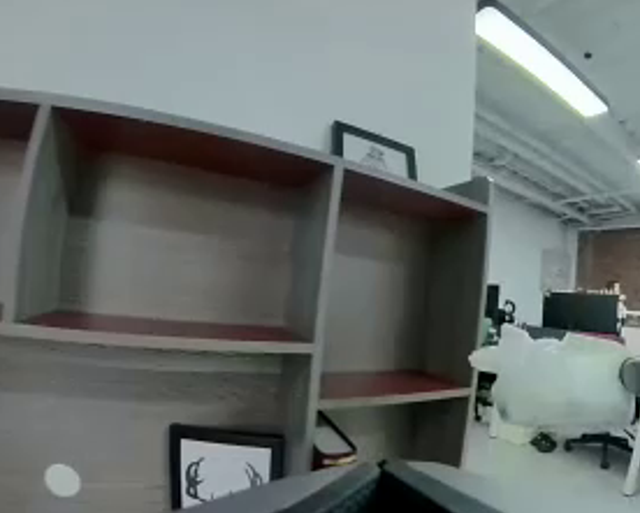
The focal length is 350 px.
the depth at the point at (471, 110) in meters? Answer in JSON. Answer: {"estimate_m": 0.65}
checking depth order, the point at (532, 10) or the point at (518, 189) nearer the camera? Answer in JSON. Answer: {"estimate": "point at (532, 10)"}
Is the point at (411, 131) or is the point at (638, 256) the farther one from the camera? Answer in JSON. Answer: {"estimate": "point at (638, 256)"}
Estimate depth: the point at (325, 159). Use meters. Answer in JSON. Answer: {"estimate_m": 0.39}
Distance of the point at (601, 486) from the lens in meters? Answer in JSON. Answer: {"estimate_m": 1.50}
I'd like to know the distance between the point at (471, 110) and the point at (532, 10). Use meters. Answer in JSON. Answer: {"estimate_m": 1.62}
